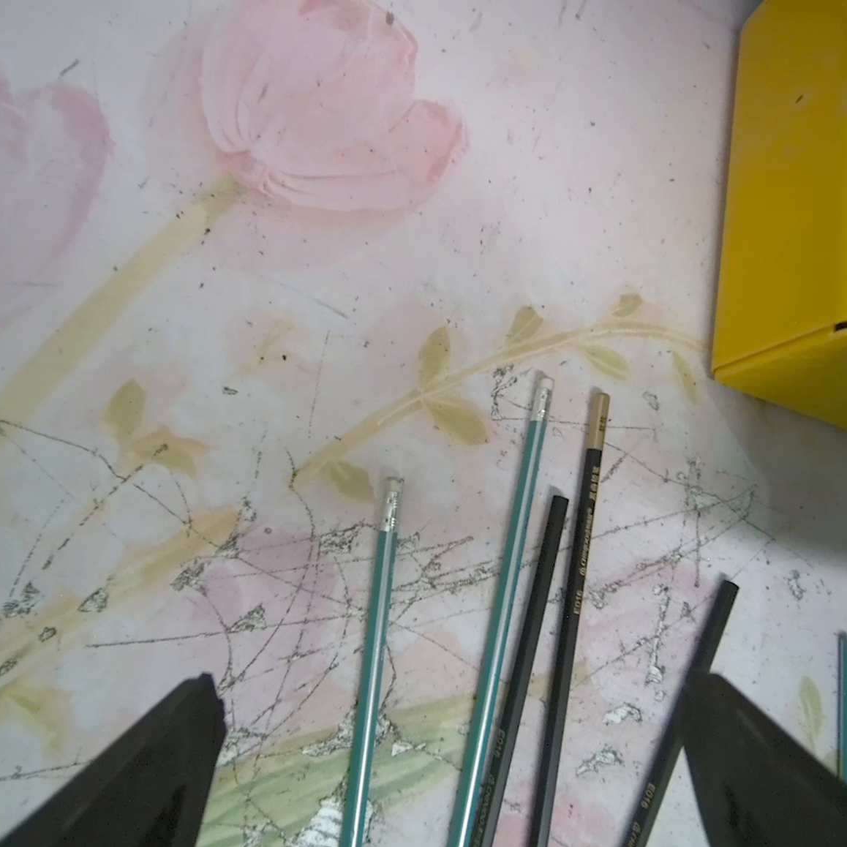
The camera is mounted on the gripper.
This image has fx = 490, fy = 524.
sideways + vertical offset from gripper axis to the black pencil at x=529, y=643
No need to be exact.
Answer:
The in-plane displacement from the gripper axis to the black pencil at x=529, y=643 amounts to 3 cm to the right and 7 cm down.
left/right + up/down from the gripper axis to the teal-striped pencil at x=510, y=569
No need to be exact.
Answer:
Shift 2 cm to the right and 5 cm down.
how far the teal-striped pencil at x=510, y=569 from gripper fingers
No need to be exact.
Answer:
Distance is 11 cm.
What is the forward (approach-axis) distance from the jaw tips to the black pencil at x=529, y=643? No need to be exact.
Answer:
About 8 cm along the axis.
